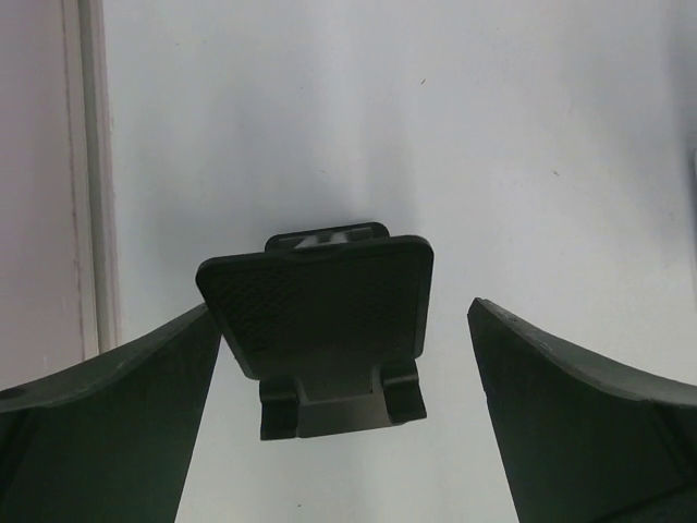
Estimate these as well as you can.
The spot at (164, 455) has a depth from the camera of 10cm.
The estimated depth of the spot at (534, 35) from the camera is 25cm.
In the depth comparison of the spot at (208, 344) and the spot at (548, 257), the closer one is the spot at (208, 344).
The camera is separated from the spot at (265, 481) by 24cm.
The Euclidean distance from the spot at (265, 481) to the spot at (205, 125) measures 21cm.
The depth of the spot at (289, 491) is 24cm.
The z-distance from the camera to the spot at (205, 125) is 25cm.
